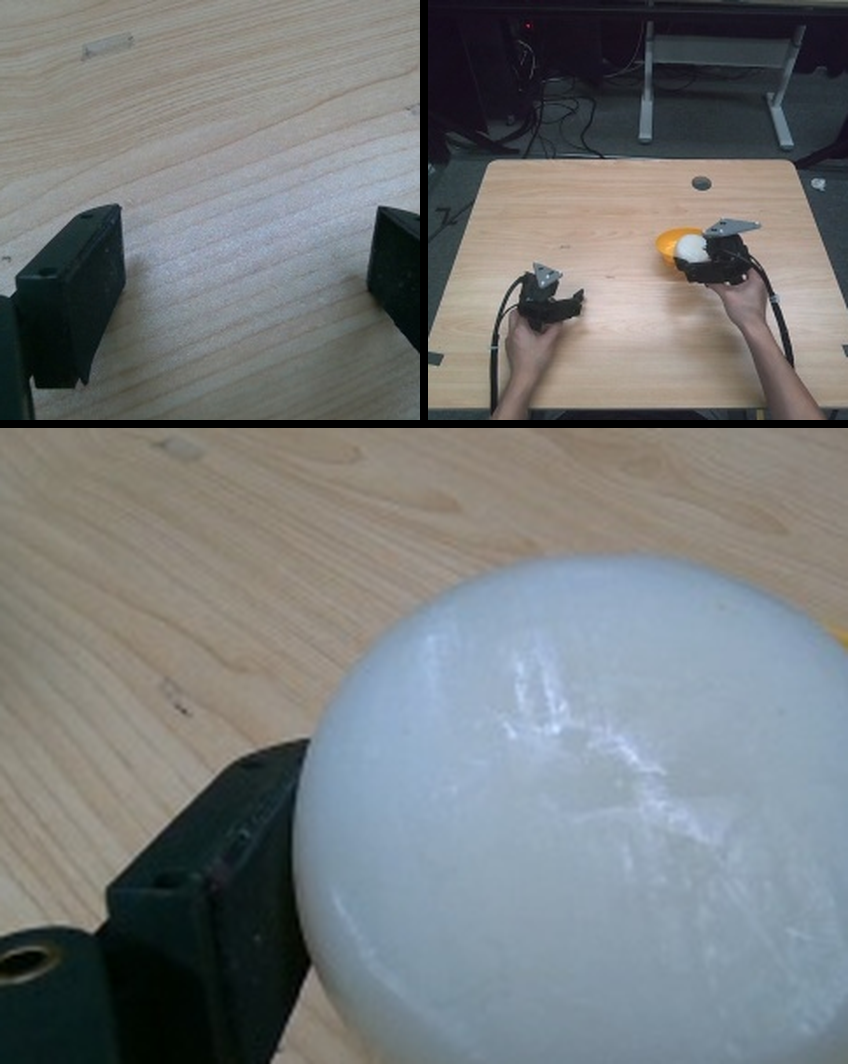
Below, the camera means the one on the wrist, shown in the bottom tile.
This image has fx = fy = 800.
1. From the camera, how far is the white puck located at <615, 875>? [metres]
About 0.068 metres from the camera.
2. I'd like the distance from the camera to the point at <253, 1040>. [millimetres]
76 millimetres from the camera.
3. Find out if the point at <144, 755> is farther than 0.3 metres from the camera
no
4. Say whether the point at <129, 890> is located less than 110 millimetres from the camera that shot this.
yes
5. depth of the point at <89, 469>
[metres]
Looks like 0.324 metres.
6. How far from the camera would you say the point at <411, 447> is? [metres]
Roughly 0.305 metres.
